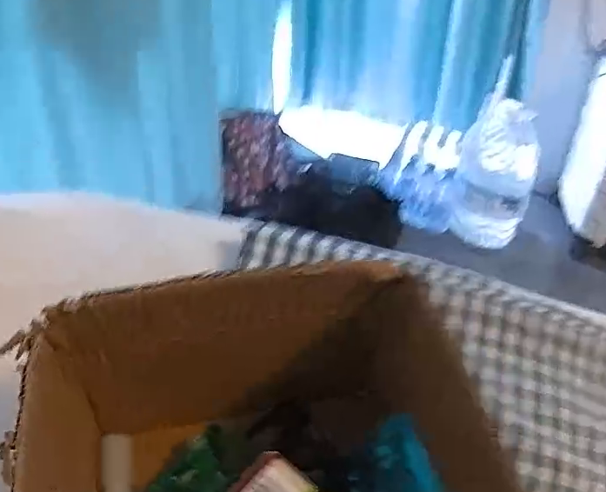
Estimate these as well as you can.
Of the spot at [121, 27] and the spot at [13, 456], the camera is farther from the spot at [121, 27].
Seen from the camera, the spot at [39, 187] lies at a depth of 79.0 cm.
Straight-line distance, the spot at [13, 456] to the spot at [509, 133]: 152.1 cm.
